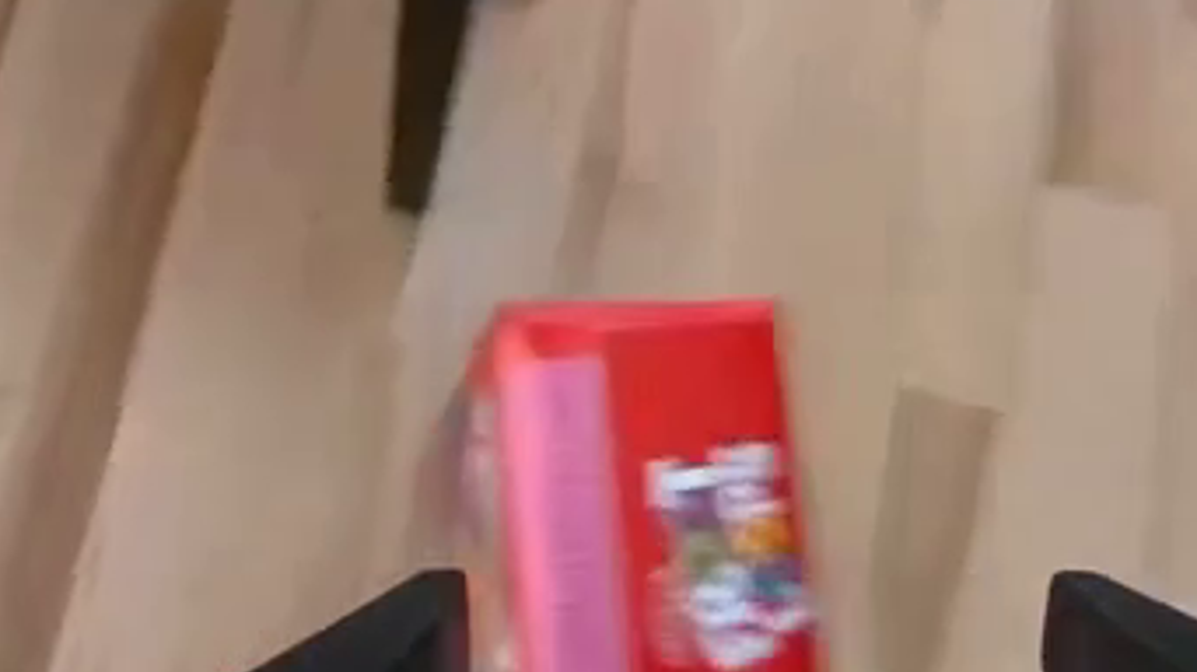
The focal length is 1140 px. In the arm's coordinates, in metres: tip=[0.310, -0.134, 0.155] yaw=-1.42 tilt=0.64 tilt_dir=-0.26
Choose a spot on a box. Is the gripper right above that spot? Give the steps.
Box: at (645, 568)
Spot straight below the gripper: (652, 646)
Gap right in the picture ≈ -0.001 m
Gap up in the picture ≈ 0.010 m
Picture right, in the arm's axes = (cos(yaw), sin(yaw)) = (cos(-1.42), sin(-1.42)) = (0.150, -0.989)
Picture up, in the arm's axes = (-sin(yaw), cos(yaw)) = (0.989, 0.150)
Move = gap right × picture right + gap up × picture up = -0.001 × (0.150, -0.989) + 0.010 × (0.989, 0.150) = (0.010, 0.002) m
Goal = tip + move = (0.310, -0.134) + (0.010, 0.002) = (0.320, -0.132) m
Length of the move = √(0.010² + 0.002²) = 0.010 m
Lined up (within 0.02 m)? 0.010 < 0.02, so yes
